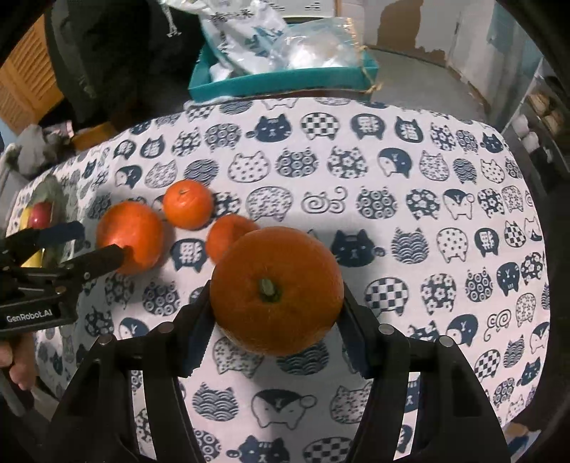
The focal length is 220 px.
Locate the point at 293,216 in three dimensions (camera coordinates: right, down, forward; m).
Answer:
(0.016, -0.013, 0.198)

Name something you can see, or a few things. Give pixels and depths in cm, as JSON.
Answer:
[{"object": "cat-print cloth", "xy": [392, 177], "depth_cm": 19.6}, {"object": "green stem", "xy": [276, 290], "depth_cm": 7.8}]

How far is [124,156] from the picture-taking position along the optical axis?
23.0 centimetres

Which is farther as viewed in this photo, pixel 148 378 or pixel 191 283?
pixel 191 283

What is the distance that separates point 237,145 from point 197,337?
0.655 ft

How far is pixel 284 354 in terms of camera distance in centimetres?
8.4

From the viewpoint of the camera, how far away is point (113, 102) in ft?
1.23

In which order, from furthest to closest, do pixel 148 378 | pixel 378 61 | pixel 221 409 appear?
pixel 378 61, pixel 221 409, pixel 148 378

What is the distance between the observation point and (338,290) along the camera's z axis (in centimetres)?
8.8

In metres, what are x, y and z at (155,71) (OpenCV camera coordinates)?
(-0.318, -0.424, 0.404)

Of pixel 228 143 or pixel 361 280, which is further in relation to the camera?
pixel 228 143

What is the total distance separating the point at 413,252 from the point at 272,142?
17.8 cm

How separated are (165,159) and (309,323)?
0.24 meters

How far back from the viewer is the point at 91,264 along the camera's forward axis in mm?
105

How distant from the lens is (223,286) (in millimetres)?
87

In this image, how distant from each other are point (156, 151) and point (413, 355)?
0.30 metres

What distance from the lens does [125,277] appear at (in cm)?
18.3

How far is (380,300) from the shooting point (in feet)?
0.53
